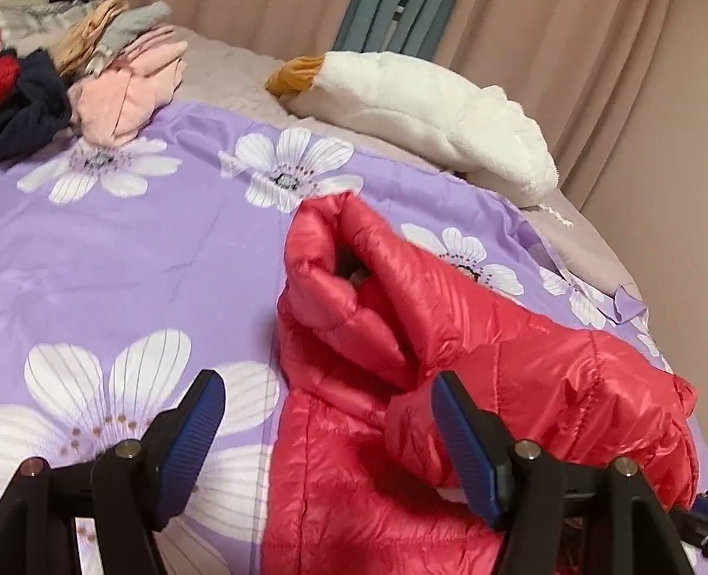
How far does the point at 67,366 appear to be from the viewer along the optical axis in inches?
7.77

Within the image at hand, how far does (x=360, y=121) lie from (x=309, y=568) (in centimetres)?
64.5

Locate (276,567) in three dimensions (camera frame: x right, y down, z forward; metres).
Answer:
(-0.038, 0.149, 0.148)

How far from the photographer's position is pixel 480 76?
3.563 feet

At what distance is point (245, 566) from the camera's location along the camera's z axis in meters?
0.153

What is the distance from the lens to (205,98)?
553 millimetres

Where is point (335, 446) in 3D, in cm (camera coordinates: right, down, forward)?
(-1.0, 10.0, 21.4)

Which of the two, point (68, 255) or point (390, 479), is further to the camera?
point (68, 255)

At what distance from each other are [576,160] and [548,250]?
993 millimetres

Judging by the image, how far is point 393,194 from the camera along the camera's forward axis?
56.8 cm

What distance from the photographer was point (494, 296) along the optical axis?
0.767 feet

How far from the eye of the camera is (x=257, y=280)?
1.133 feet

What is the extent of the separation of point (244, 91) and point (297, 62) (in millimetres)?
152

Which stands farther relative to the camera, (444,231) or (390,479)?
(444,231)

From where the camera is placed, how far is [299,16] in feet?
3.288

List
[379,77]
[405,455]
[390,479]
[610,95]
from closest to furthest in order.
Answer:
[405,455], [390,479], [379,77], [610,95]

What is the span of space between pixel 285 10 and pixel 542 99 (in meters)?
0.990

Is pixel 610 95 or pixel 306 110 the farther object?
pixel 610 95

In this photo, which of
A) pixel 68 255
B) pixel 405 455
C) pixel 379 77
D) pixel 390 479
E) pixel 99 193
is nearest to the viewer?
pixel 405 455

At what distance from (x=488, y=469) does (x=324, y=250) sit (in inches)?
6.55

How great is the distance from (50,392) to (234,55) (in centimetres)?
110.1

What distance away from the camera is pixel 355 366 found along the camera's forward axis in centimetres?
25.4

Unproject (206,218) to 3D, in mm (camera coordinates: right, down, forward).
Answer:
(-171, -81, 394)
